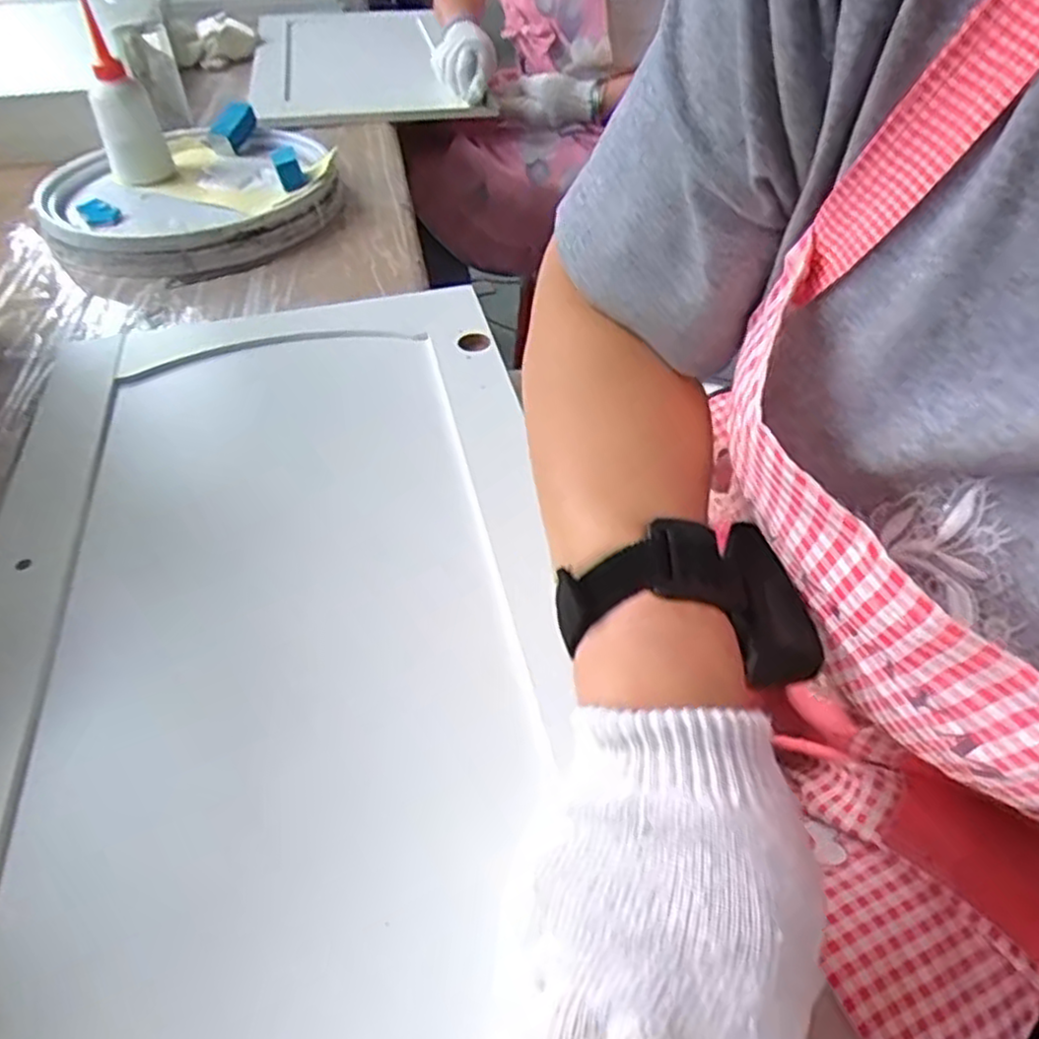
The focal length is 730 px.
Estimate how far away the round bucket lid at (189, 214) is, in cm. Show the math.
Opposite edges: (40, 236), (337, 162)
Actual span ~ 31.9 cm
Span in pixels = sqrt((337 - 40)**2 + (236 - 162)**2) = 306 px
Depth = focal length * actual span / span in pixels = 730 * 31.9 / 306 = 76.1 cm
